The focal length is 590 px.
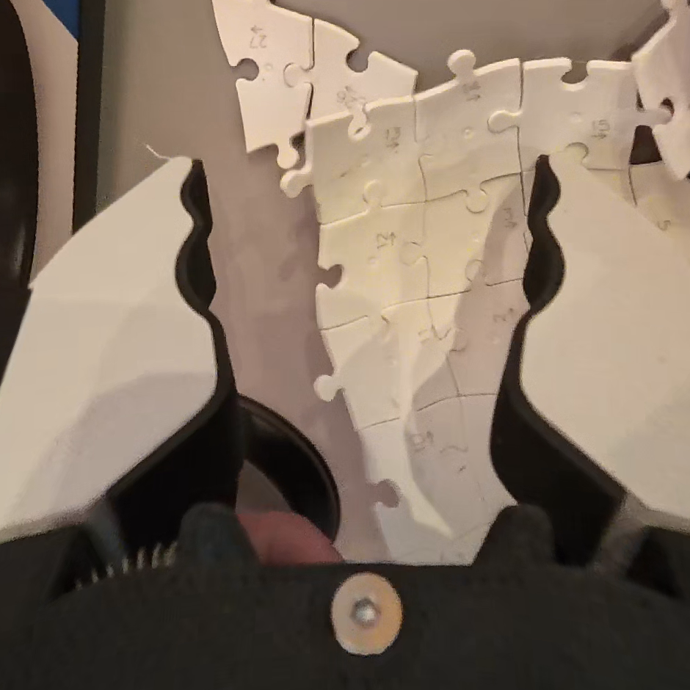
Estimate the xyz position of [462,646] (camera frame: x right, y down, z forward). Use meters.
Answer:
(0.010, 0.022, 0.054)

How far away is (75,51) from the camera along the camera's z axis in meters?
0.13

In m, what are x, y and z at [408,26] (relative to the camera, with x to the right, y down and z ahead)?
(0.015, -0.074, 0.123)

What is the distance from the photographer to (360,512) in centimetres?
21.6

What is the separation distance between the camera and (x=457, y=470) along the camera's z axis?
15.2 cm

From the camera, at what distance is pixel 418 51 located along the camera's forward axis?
0.414 feet

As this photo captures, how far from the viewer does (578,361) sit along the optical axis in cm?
7.7

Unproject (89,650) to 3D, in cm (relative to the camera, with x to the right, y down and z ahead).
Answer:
(-2.0, 2.3, 5.5)

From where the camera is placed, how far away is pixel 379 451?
0.15 metres

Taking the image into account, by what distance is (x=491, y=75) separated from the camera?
0.12m

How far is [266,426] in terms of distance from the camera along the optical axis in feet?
0.65

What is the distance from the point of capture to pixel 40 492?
0.07 m
